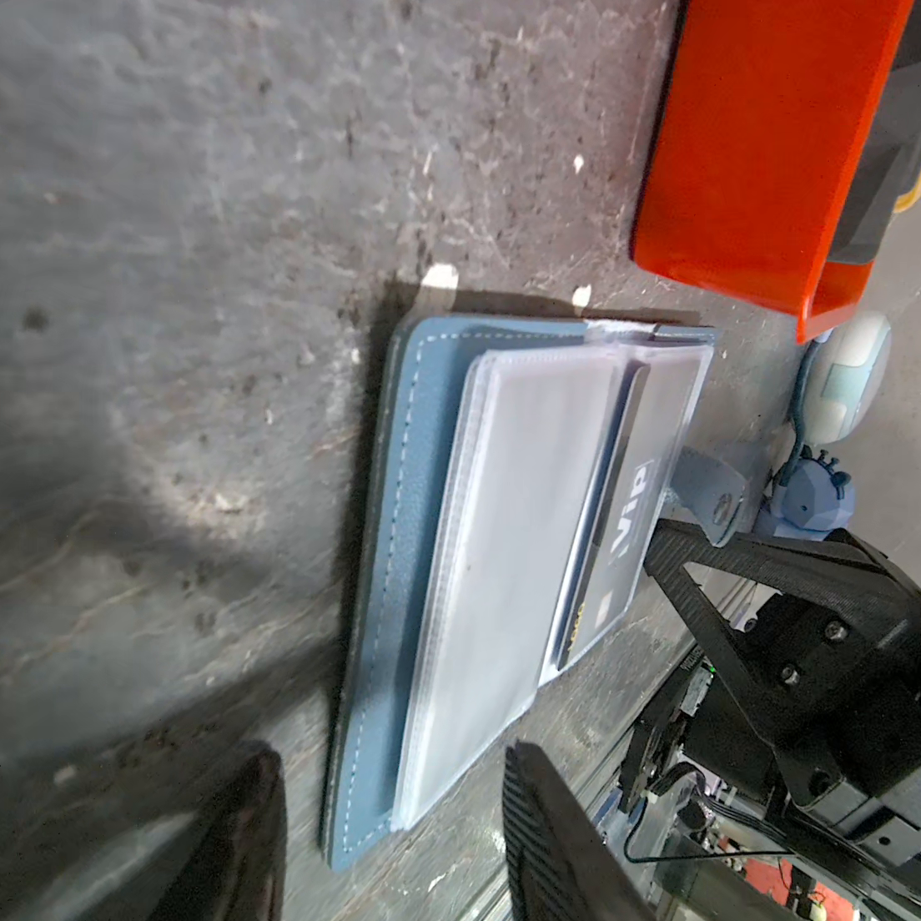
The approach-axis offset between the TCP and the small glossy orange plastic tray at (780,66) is 2.4 inches.
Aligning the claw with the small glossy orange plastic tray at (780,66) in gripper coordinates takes 2.8 inches to the right and 4.1 inches up.
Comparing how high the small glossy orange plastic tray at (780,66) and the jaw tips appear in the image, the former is higher.
